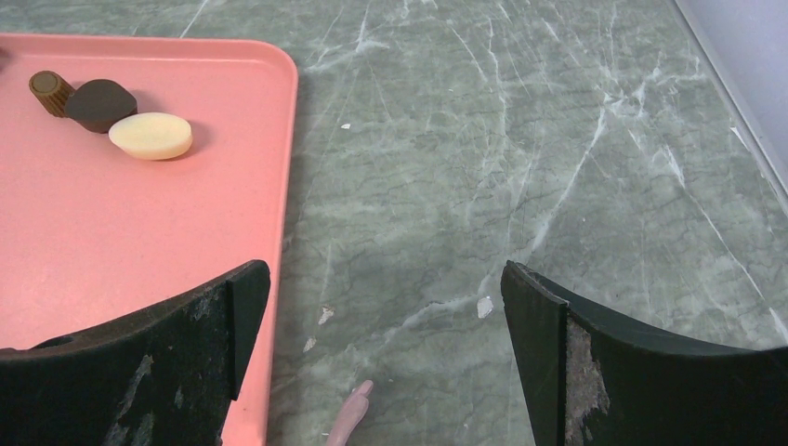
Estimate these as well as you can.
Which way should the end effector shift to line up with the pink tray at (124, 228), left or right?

Left

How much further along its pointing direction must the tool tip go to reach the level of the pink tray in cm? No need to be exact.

5 cm

